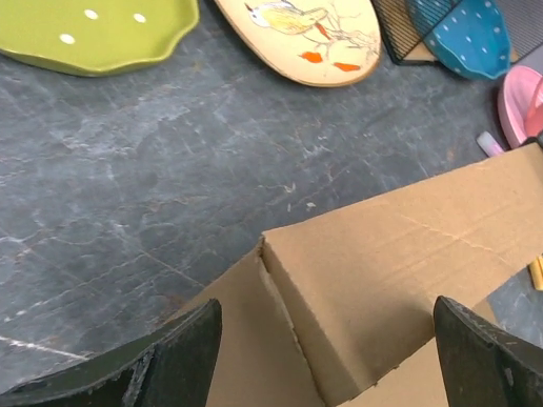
in the frame, does the bird-painted plate at (319, 42) sit left or right of the green plate at (78, 37)? Right
in the frame, does the green plate at (78, 37) sit left or right of the box at (328, 302)? Left
depth check: moving the green plate at (78, 37) to the box at (328, 302), does it go closer to the camera or farther from it? Closer
